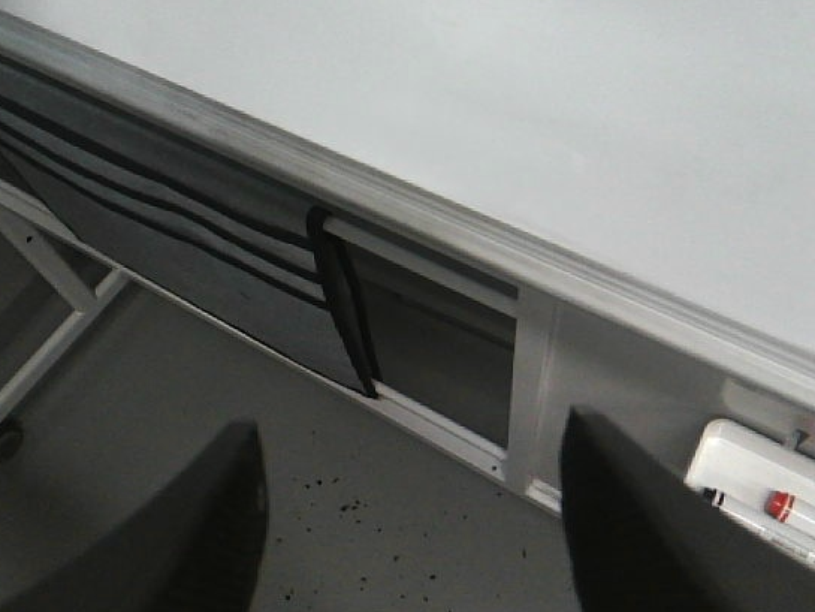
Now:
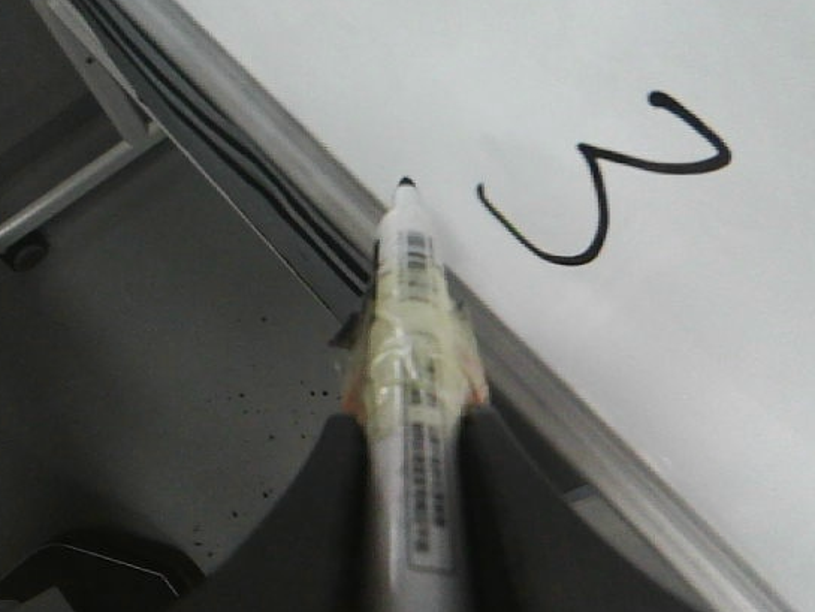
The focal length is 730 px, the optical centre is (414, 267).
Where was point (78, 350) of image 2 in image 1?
[73, 519]
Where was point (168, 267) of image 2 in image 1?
[142, 414]
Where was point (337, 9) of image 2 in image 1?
out of view
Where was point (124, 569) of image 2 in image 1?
out of view
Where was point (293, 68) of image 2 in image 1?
[167, 48]
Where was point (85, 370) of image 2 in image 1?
[84, 535]
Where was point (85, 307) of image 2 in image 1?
[72, 476]
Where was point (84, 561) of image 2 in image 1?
out of view
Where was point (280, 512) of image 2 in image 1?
on the gripper
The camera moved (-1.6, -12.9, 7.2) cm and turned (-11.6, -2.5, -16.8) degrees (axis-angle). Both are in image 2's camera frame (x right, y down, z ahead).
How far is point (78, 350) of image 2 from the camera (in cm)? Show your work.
Same point in image 1: (73, 519)
Lens distortion: small
Corrected for the turn = (73, 519) rotated by (11.6, 2.5, 16.8) degrees = (87, 264)
Parallax in y = 264 - 350 = -86 px
Pixels from centre = 264 - 267 = -3 px
Depth = (focal length * move down - pixels from centre * move ahead) / parallax = (730 * (-12.9) - (-3) * 7.2) / (-86) = (-9417 - (-21.6)) / (-86) = -9395.4 / (-86) = 109.2 cm
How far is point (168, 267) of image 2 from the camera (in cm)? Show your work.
Same point in image 1: (142, 414)
Lens distortion: small
Corrected for the turn = (142, 414) rotated by (11.6, 2.5, 16.8) degrees = (171, 187)
Parallax in y = 187 - 267 = -80 px
Pixels from centre = 187 - 267 = -80 px
Depth = (focal length * move down - pixels from centre * move ahead) / parallax = (730 * (-12.9) - (-80) * 7.2) / (-80) = (-9417 - (-576)) / (-80) = -8841 / (-80) = 110.5 cm
